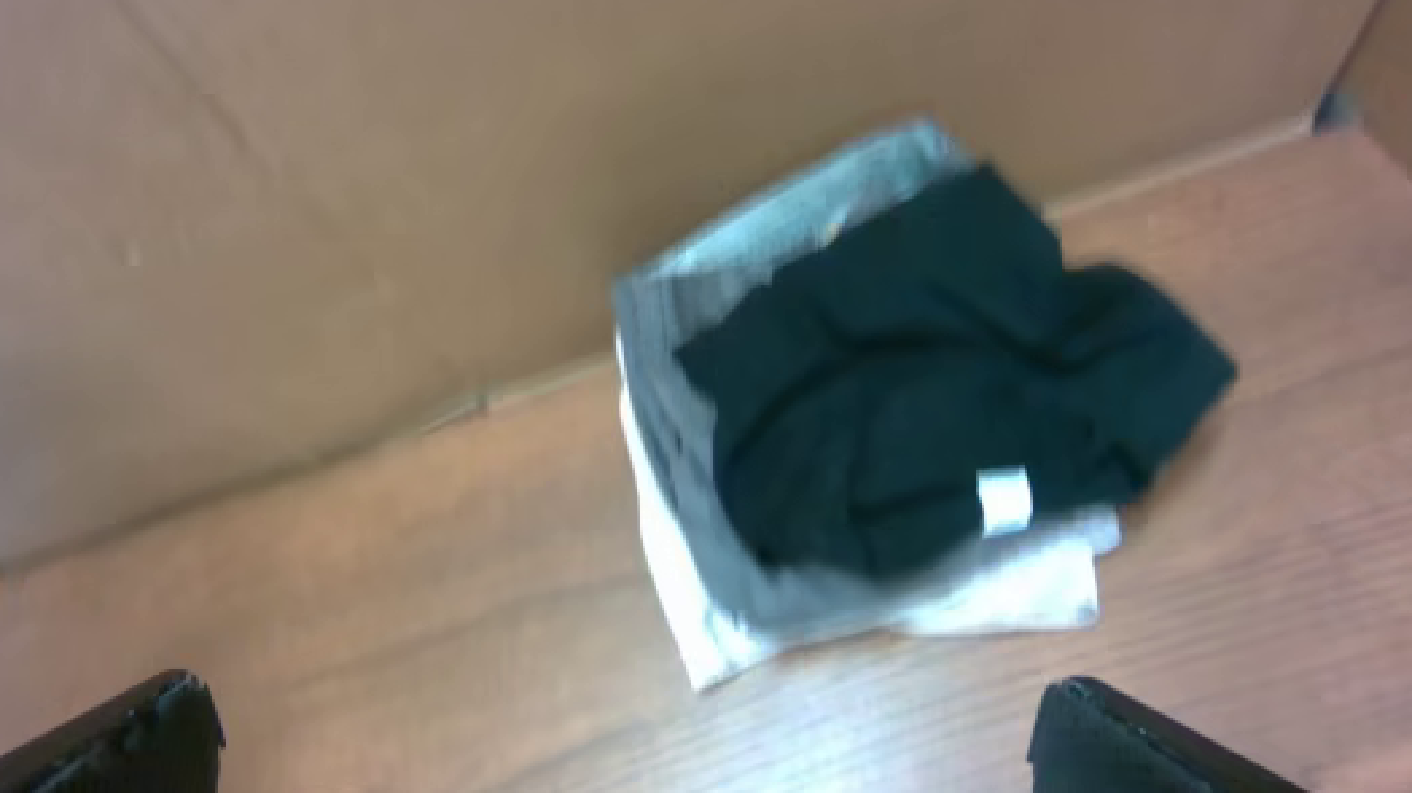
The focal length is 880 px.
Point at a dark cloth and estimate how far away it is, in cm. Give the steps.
Location: (929, 361)
Opposite edges: (717, 439), (1166, 299)
Span in the image = √((1166 − 717)² + (439 − 299)²) = 470 px
Actual span ≈ 25.4 cm
Depth = focal length × actual span ÷ span in the image = 880 × 25.4 ÷ 470 = 47.6 cm
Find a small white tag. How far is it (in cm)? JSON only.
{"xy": [1004, 490], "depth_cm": 46.1}
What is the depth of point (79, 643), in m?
0.682
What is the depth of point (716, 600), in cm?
49.7
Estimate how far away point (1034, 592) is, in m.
0.499
